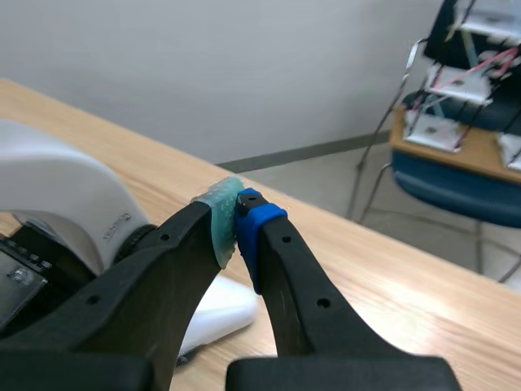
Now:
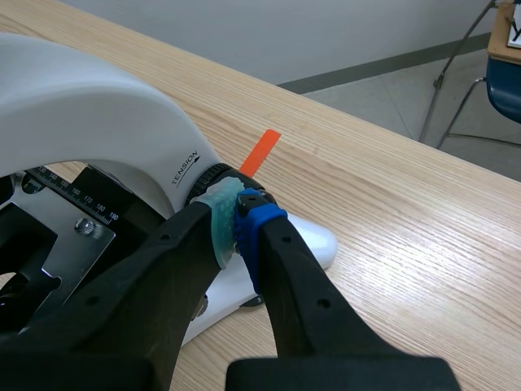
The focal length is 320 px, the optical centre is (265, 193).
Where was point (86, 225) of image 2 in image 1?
[18, 272]
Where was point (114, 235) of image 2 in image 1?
[44, 280]
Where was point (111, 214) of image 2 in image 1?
[43, 262]
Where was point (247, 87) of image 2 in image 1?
[184, 163]
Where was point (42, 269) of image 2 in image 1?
out of view
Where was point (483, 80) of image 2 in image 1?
[390, 165]
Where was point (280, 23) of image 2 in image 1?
[219, 110]
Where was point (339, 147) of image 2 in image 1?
hidden
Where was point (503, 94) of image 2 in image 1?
[406, 177]
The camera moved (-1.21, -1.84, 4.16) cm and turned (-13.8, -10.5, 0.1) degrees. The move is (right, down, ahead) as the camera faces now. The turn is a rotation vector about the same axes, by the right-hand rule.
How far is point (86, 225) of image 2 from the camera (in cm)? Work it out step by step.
Match in image 1: (18, 272)
Lens distortion: too large to triangulate
Estimated depth ≈ 17.0 cm
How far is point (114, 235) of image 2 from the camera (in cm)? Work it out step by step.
Match in image 1: (44, 280)
Lens distortion: small
Without the rotation = (44, 280) rotated by (13.8, 10.5, -0.1) degrees = (127, 197)
Disparity in y = 197 − 235 = -38 px
Pixels from centre = 197 − 193 = 4 px
Depth = (focal length × move down − pixels from centre × move ahead) ÷ disparity = (320 × (-1.84) − 4 × 4.16) ÷ (-38) = (-588.8 − 16.64) ÷ (-38) = -605.44 ÷ (-38) = 15.9 cm
